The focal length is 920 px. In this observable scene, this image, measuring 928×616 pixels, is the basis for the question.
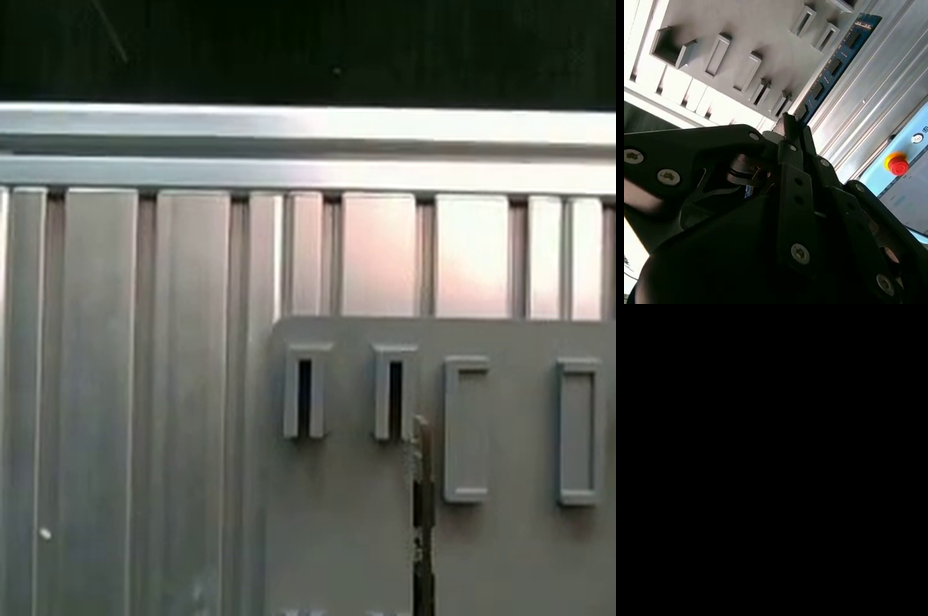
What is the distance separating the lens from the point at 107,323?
0.397 metres

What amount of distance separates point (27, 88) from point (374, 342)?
1.021 m

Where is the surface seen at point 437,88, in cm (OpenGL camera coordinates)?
(17.3, 29.1, -122.6)

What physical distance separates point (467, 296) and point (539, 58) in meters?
0.928

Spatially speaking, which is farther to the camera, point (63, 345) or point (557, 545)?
point (63, 345)

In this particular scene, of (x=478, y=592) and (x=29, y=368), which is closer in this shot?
(x=478, y=592)

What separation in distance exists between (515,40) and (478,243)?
3.025 feet

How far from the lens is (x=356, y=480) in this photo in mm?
378

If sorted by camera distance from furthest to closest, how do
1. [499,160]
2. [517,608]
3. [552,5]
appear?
[552,5] > [499,160] > [517,608]

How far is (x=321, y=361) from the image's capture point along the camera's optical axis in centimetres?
36.2

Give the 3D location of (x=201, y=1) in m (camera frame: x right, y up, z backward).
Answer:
(-0.140, 0.411, -1.256)

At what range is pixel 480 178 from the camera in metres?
0.390

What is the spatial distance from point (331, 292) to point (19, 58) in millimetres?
1017

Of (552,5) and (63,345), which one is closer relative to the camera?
(63,345)

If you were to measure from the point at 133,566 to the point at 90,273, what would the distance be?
0.414 ft

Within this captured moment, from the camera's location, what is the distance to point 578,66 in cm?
121.7

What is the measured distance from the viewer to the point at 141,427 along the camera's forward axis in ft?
1.286

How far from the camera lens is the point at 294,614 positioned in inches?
14.56

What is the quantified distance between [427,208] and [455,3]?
3.037 feet

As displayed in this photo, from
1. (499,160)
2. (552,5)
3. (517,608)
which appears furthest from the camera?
(552,5)

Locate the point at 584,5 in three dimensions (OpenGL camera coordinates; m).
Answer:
(0.372, 0.405, -1.224)

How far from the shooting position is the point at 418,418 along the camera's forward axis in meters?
0.368

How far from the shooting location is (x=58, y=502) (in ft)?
1.286
